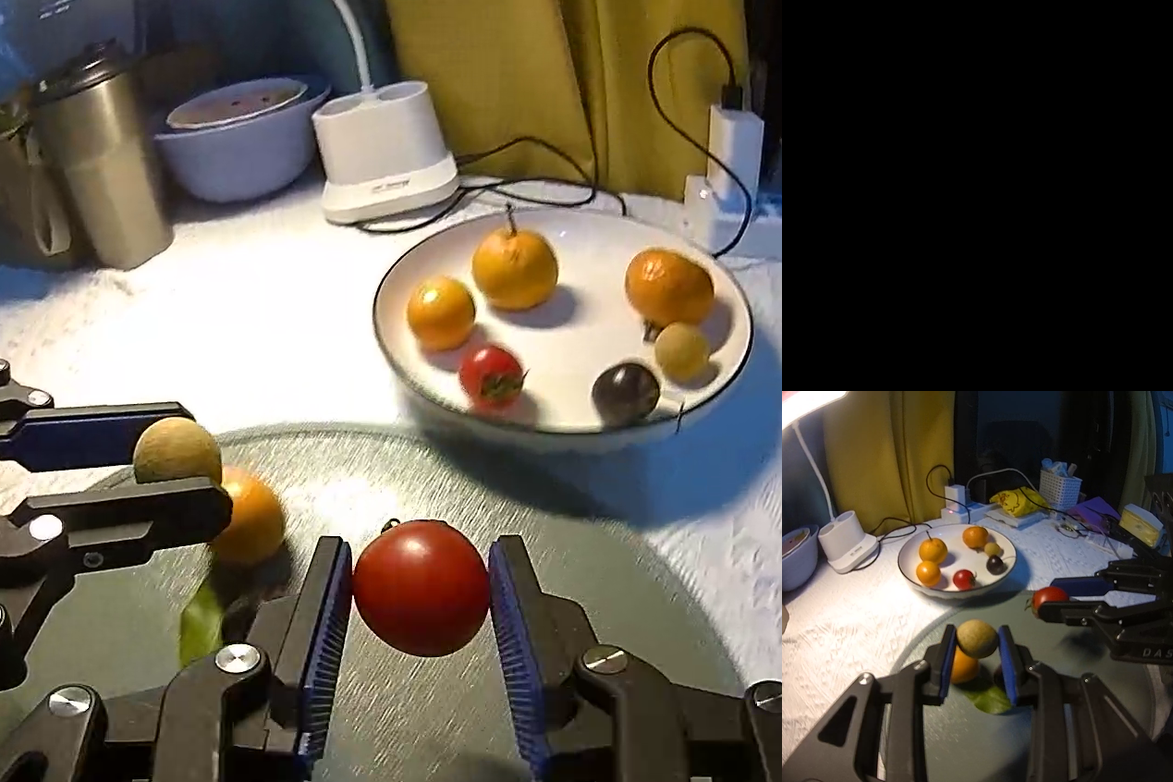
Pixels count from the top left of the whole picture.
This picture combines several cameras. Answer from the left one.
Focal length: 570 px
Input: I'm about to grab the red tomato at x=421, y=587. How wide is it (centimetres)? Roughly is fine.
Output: 3
